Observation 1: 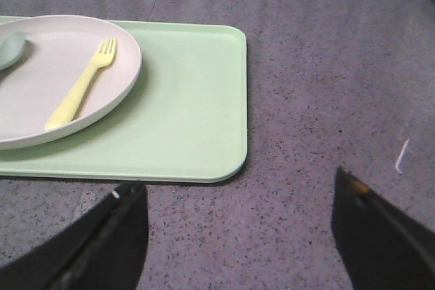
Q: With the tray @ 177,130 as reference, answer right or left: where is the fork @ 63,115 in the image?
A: left
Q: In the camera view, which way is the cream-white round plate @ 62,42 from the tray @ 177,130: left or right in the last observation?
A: left
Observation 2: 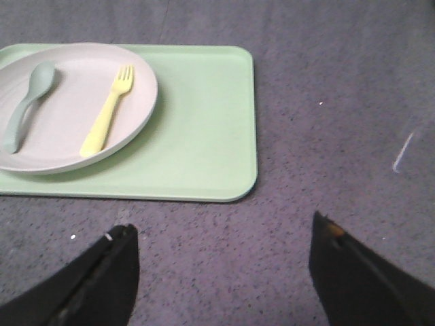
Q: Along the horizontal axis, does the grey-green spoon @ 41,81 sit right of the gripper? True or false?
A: false
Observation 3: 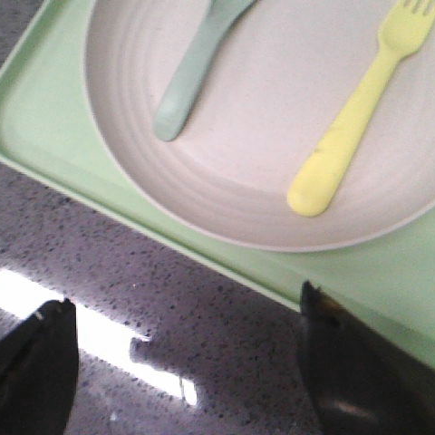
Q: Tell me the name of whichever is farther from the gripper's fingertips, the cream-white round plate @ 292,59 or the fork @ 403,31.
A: fork
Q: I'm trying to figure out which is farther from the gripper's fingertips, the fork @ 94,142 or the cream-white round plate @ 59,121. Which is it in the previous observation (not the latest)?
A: cream-white round plate
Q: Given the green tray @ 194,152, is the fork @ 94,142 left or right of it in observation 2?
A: left
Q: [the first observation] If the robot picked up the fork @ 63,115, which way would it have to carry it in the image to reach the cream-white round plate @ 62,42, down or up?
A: up
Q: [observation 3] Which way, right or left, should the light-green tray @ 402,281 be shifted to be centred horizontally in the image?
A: left
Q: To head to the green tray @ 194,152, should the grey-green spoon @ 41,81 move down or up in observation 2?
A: down
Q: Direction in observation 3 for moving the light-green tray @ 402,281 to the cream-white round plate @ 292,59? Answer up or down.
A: up
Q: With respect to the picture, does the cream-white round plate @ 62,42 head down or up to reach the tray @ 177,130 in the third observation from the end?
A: down
